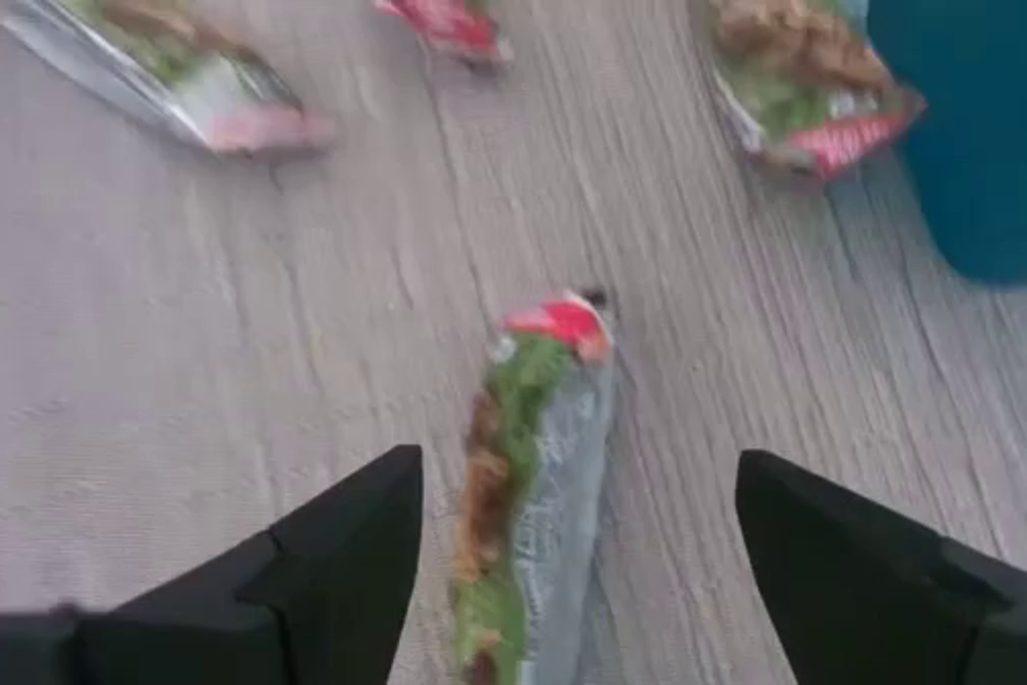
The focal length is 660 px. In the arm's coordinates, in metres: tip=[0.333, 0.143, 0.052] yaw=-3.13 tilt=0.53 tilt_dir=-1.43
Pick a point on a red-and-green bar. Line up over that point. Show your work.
Red-and-green bar: pixel (528, 490)
Spot straight below the gripper: (585, 477)
Gap right in the image ≈ -0.013 m
Gap up in the image ≈ -0.003 m
Image right, in the arm's axes = (cos(yaw), sin(yaw)) = (cos(-3.13), sin(-3.13)) = (-1.000, -0.012)
Image up, in the arm's axes = (-sin(yaw), cos(yaw)) = (0.012, -1.000)
Move = gap right × image right + gap up × image up = -0.013 × (-1.000, -0.012) + (-0.003) × (0.012, -1.000) = (0.013, 0.003) m
New position = tip + move = (0.333, 0.143) + (0.013, 0.003) = (0.346, 0.146) m
Length of the move = √(0.013² + 0.003²) = 0.013 m
Lined up to begin with (within 0.02 m)? 0.013 < 0.02, so yes
